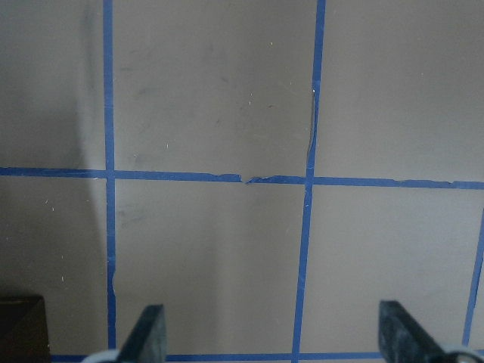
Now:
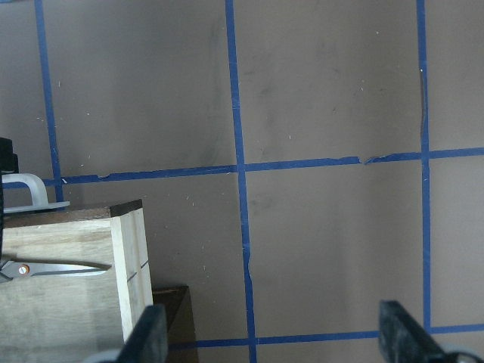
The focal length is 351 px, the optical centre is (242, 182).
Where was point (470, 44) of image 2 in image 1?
[367, 69]
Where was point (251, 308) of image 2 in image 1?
[113, 325]
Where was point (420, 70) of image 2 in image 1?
[313, 91]
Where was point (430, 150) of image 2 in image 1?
[315, 175]
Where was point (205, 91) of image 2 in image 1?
[73, 84]
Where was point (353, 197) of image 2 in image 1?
[231, 216]
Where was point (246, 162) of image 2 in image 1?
[116, 168]
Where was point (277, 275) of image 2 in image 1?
[143, 292]
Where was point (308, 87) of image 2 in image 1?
[191, 93]
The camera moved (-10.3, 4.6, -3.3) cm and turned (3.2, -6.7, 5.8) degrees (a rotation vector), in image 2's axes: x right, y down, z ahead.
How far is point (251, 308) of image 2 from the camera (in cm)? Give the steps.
In image 1: (113, 325)
Lens distortion: small
Without the rotation = (113, 325) rotated by (-3.2, 6.7, -5.8) degrees = (171, 353)
Shift in x = 171 − 251 = -80 px
Pixels from centre = 171 − 242 = -71 px
Depth = (focal length × move right − pixels from centre × move ahead) ÷ shift = (351 × (-10.3) − (-71) × (-3.3)) ÷ (-80) = (-3615.3 − 234.3) ÷ (-80) = -3849.6 ÷ (-80) = 48.1 cm
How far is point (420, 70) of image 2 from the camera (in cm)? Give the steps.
In image 1: (313, 91)
Lens distortion: small
Without the rotation = (313, 91) rotated by (-3.2, 6.7, -5.8) degrees = (347, 100)
Shift in x = 347 − 420 = -73 px
Pixels from centre = 347 − 242 = 105 px
Depth = (focal length × move right − pixels from centre × move ahead) ÷ shift = (351 × (-10.3) − 105 × (-3.3)) ÷ (-73) = (-3615.3 − (-346.5)) ÷ (-73) = -3268.8 ÷ (-73) = 44.8 cm
